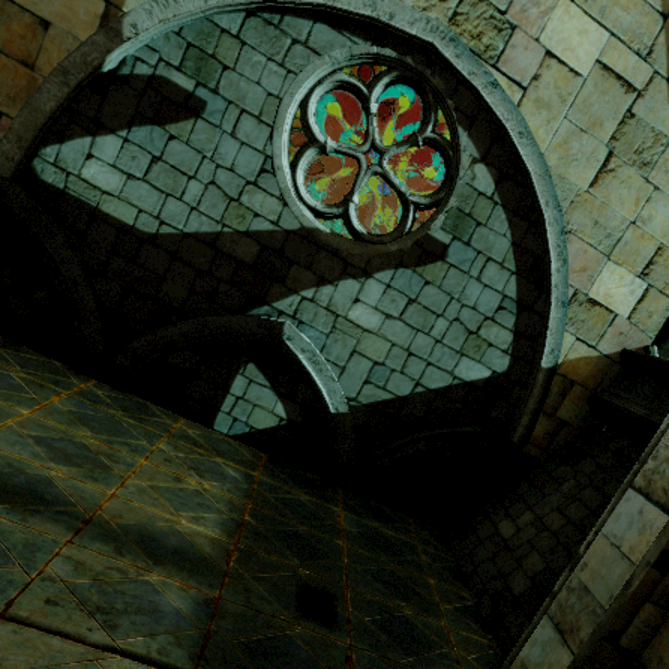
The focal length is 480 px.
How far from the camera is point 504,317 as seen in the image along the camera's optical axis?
316 inches

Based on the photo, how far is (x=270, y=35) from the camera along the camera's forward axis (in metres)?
7.48

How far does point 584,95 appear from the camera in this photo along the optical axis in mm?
7568

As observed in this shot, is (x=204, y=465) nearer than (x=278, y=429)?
Yes

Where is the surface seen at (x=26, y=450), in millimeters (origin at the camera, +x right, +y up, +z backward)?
(-3254, -1276, -5353)

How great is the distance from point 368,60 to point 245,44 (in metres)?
1.76

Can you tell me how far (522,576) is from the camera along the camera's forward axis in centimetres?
632

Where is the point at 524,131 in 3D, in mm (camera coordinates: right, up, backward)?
(2976, 3107, -7596)

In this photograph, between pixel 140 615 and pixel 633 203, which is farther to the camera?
pixel 633 203

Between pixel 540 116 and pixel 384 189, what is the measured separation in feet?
20.6

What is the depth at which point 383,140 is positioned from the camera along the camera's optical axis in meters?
13.4

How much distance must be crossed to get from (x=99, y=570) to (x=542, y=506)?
20.6 ft

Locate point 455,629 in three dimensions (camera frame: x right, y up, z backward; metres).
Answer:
(1.53, -3.75, -5.58)

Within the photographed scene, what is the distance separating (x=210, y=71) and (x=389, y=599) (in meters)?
7.63

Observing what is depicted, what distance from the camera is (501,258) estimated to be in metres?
7.91

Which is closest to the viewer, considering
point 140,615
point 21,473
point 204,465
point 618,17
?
point 140,615

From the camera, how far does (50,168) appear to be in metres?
7.66

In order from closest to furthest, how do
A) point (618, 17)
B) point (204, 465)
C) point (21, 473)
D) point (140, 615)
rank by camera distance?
1. point (140, 615)
2. point (21, 473)
3. point (204, 465)
4. point (618, 17)

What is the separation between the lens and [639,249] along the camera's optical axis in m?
7.87

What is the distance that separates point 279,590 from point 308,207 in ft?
18.1

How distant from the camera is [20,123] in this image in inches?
295

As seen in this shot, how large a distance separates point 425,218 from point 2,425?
1100cm
